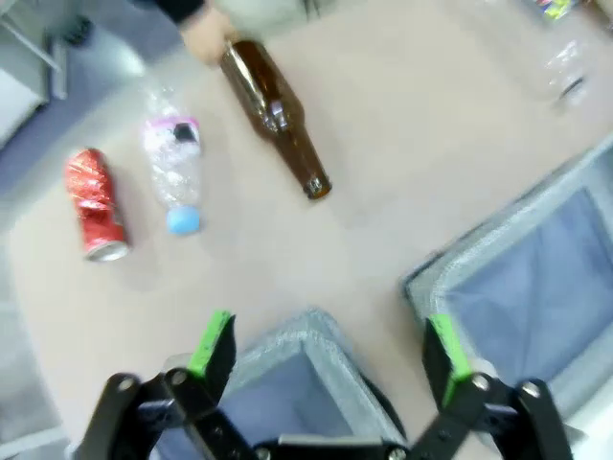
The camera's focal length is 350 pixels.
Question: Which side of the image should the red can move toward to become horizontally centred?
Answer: right

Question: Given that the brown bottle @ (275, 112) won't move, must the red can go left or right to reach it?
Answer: right

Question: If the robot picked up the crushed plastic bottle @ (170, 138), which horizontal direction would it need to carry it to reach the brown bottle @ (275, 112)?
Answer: right

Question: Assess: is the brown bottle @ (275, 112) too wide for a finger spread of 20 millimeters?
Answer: yes

